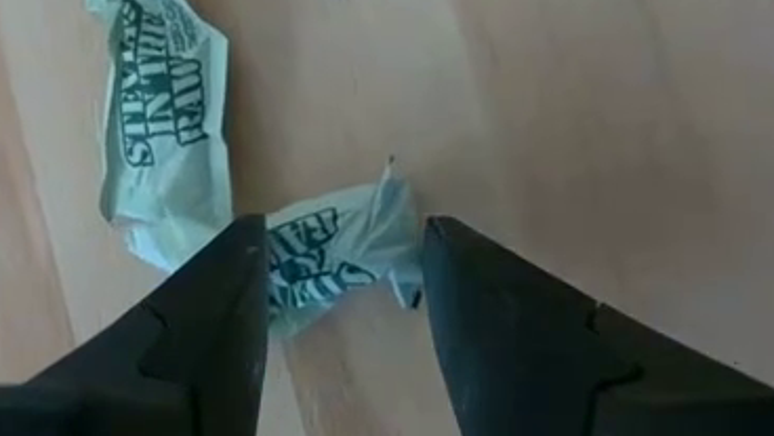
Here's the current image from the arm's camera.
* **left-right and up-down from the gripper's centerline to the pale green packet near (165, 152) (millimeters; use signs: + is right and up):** (-32, 9)
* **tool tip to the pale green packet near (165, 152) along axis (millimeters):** 18
